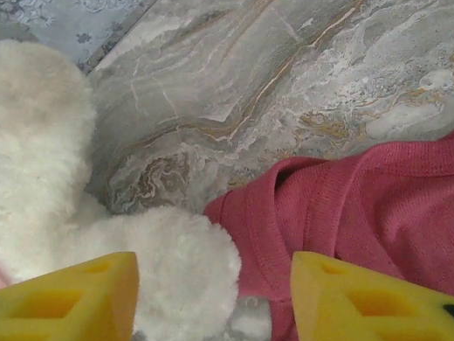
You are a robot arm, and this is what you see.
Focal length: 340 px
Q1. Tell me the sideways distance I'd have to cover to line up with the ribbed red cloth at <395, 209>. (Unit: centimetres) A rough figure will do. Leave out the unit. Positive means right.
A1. 10

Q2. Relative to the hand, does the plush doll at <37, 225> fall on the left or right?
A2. left

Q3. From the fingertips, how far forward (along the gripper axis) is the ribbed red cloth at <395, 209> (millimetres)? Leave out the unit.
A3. 91

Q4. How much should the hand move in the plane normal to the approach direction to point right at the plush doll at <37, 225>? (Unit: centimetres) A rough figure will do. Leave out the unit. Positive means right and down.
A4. (-11, 7)

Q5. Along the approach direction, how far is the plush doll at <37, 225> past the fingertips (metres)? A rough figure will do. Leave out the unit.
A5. 0.10

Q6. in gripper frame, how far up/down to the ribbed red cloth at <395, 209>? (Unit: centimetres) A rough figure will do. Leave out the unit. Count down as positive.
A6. 5

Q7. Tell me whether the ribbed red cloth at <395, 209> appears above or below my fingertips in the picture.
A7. above

